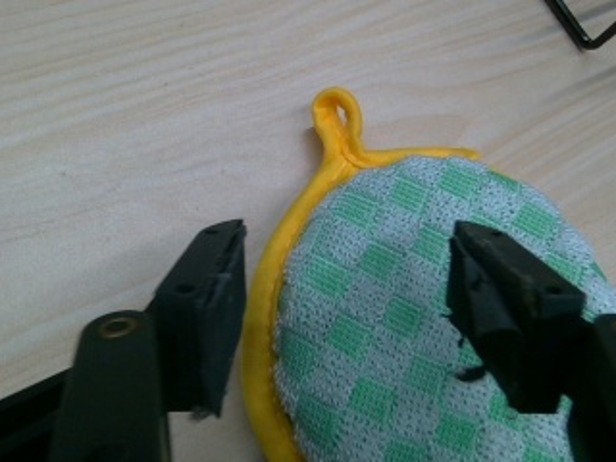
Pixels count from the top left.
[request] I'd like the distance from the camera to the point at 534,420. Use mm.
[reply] From where the picture was taken, the point at 534,420 is about 109 mm away.
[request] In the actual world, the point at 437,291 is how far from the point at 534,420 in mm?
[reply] The real-world distance between the point at 437,291 and the point at 534,420 is approximately 41 mm.
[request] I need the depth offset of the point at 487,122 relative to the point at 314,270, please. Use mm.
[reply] The front-to-back separation from the point at 314,270 back to the point at 487,122 is 56 mm.
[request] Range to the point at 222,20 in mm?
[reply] From where the picture was taken, the point at 222,20 is about 165 mm away.
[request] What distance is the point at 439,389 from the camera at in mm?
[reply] From where the picture was taken, the point at 439,389 is about 108 mm away.
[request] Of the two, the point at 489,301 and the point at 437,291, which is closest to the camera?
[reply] For the point at 489,301 versus the point at 437,291, closer to the camera is the point at 489,301.
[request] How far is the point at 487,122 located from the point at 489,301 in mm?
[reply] The point at 487,122 and the point at 489,301 are 114 mm apart.
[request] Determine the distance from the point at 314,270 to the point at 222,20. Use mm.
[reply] The Euclidean distance from the point at 314,270 to the point at 222,20 measures 113 mm.
